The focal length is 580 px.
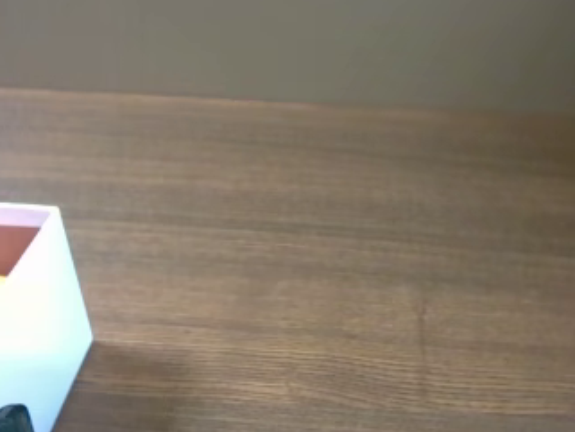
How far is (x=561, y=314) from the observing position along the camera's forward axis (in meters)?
0.363

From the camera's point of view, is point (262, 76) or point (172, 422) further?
point (262, 76)

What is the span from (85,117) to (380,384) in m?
0.413

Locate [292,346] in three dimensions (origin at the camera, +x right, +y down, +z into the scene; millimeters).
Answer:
(4, 76, 340)

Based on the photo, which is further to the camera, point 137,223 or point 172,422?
point 137,223

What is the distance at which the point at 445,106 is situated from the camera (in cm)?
61.9

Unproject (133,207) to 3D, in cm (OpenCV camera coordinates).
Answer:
(-11.8, -0.7, 45.8)

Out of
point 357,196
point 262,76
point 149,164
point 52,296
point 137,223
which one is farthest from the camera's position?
point 262,76

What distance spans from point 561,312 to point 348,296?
0.139m

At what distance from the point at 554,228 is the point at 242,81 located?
1.135 ft

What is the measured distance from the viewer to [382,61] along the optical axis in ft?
1.957

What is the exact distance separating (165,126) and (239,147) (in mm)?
83

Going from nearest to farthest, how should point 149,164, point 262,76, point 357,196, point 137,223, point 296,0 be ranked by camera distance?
point 137,223
point 357,196
point 149,164
point 296,0
point 262,76

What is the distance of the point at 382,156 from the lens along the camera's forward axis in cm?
53.4

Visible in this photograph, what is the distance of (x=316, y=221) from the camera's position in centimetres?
44.6

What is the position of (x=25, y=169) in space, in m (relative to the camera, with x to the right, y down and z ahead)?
(-0.217, -0.039, 0.502)

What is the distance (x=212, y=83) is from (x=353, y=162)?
19.4 cm

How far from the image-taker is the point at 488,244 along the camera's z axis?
0.425 m

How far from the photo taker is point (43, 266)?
0.276 metres

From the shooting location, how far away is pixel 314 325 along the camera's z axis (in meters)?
0.354

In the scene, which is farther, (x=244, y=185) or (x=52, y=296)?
(x=244, y=185)

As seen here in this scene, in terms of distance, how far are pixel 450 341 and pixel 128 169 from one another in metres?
0.306

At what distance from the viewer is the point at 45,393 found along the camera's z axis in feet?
0.930
